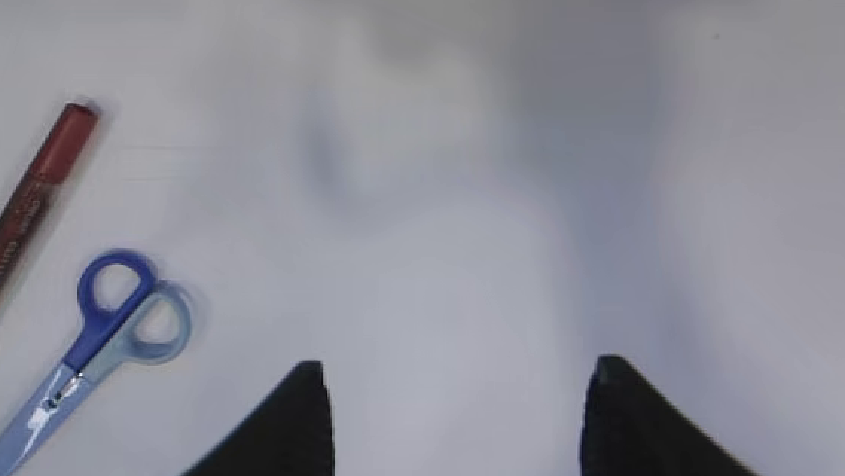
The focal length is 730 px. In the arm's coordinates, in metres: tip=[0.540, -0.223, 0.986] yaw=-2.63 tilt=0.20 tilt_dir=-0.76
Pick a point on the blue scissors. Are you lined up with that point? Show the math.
Blue scissors: at (84, 359)
Where the gripper would land: (469, 179)
Offset right in the picture ≈ -0.165 m
Offset up in the picture ≈ -0.078 m
Picture right, in the arm's axes = (cos(yaw), sin(yaw)) = (cos(-2.63), sin(-2.63)) = (-0.872, -0.490)
Picture up, in the arm's axes = (-sin(yaw), cos(yaw)) = (0.490, -0.872)
Move = offset right · picture right + offset up · picture up = -0.165 · (-0.872, -0.490) + (-0.078) · (0.490, -0.872) = (0.106, 0.149) m
Goal = tip + move = (0.540, -0.223) + (0.106, 0.149) = (0.646, -0.074) m
Length of the move = √(0.106² + 0.149²) = 0.183 m
Lined up (within 0.02 m)? 0.183 ≥ 0.02, so no
